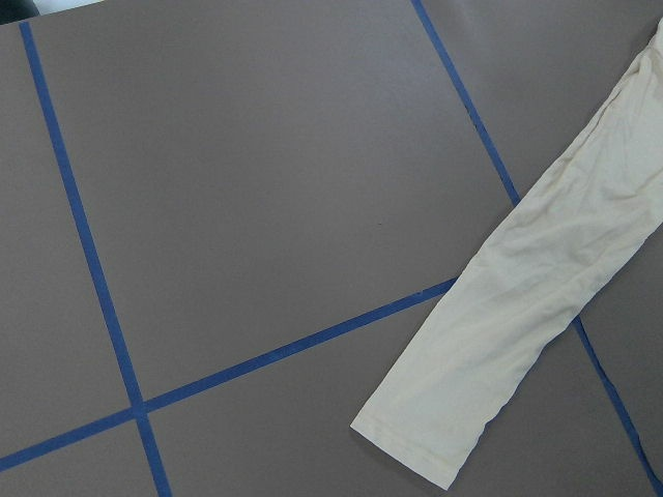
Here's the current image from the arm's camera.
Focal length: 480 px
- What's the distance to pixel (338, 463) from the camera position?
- Somewhere near 40.5 cm.
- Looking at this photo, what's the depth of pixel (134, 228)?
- 43.3 cm, roughly.
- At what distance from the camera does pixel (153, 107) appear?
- Somewhere near 46.5 cm.
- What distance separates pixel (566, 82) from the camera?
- Somewhere near 53.3 cm.
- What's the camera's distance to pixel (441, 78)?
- Close to 51.4 cm.
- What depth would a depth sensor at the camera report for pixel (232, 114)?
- Its depth is about 47.3 cm.
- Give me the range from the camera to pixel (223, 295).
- 42.8 cm.
